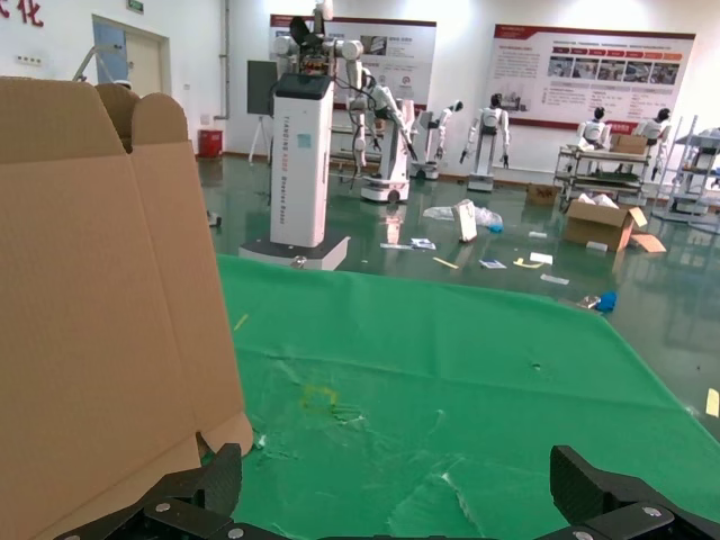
distance camera to the spot at 136,57: 5.2 m
camera range to the spot at 258,370: 0.5 m
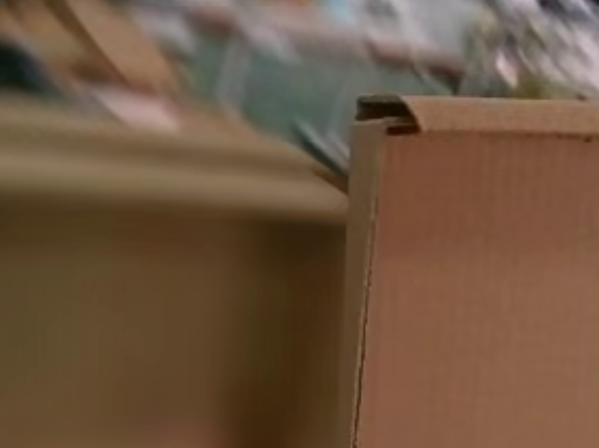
distance camera to the spot at 470,71: 4.2 m
camera range to the spot at 18,444: 0.4 m
